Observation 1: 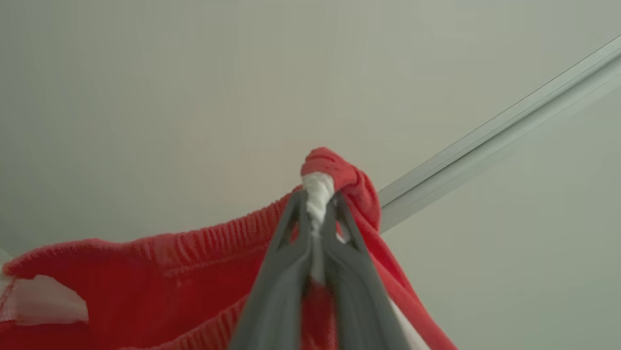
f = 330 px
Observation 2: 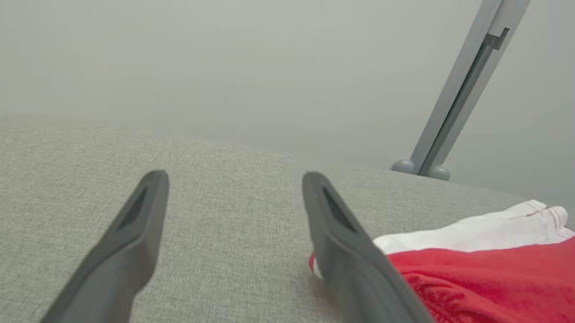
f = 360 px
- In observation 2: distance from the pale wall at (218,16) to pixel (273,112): 20 centimeters
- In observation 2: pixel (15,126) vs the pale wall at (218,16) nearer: pixel (15,126)
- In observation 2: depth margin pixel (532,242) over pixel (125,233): 24 centimeters
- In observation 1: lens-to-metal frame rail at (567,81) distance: 49 centimeters
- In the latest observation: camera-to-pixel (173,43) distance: 62 centimeters
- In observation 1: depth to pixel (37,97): 43 centimeters
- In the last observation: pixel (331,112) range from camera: 69 centimeters
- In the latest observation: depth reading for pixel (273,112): 69 centimeters
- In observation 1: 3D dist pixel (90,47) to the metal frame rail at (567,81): 69 centimeters
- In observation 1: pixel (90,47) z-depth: 42 centimeters
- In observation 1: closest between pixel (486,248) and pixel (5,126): pixel (5,126)
